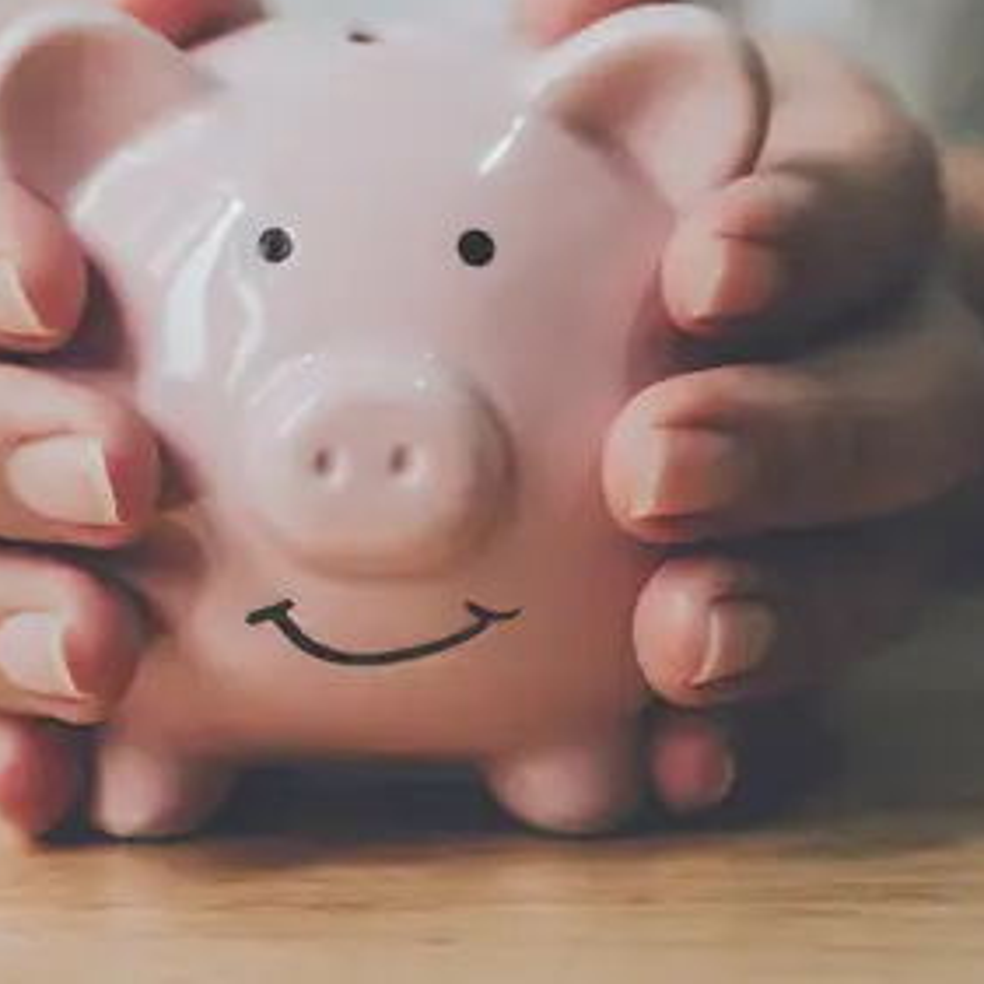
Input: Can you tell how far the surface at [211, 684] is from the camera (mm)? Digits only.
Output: 371
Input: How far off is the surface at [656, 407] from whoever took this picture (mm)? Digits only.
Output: 362
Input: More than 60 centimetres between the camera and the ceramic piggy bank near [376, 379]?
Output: no
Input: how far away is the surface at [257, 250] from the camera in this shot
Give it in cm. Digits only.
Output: 36.4
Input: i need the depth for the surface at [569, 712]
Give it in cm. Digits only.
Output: 37.5
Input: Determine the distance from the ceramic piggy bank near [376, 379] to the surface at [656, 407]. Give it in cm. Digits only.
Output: 2.7
